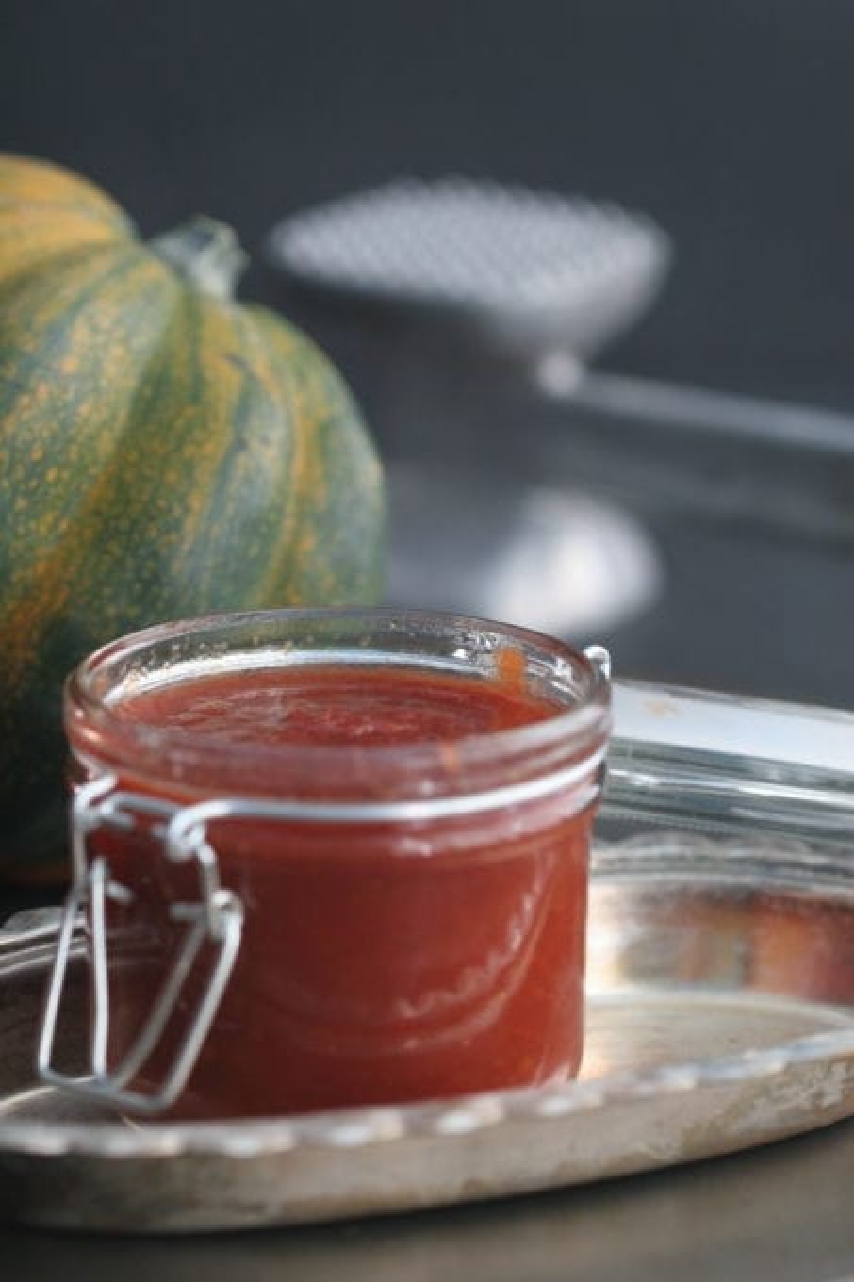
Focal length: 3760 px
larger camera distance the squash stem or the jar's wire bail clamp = squash stem
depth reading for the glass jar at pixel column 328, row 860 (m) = 0.620
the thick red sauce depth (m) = 0.623
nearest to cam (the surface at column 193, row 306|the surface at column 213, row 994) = surface at column 213, row 994
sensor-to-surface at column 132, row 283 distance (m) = 0.810
